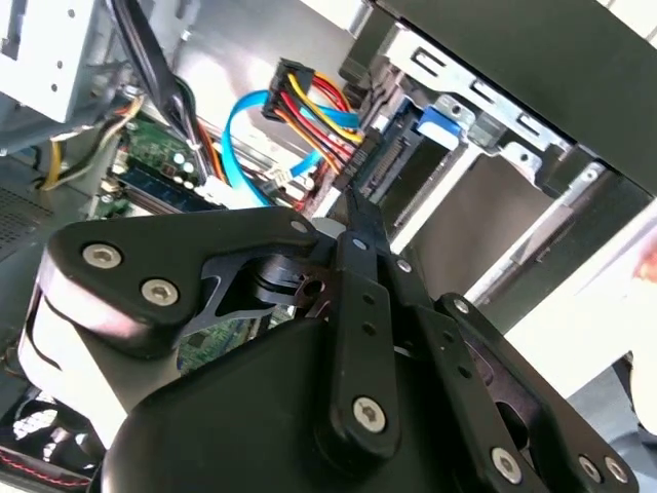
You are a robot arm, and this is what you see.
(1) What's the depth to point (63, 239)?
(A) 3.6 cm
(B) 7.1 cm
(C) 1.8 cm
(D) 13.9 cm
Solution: B
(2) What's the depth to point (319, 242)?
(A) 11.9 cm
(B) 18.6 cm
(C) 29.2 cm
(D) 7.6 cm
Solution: A
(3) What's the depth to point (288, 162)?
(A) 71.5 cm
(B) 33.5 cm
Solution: B
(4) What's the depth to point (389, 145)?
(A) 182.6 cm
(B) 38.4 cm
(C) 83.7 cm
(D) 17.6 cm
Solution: D
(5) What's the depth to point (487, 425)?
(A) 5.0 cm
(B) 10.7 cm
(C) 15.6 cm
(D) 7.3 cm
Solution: D
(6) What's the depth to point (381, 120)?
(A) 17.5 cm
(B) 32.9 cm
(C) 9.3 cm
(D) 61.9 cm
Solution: A
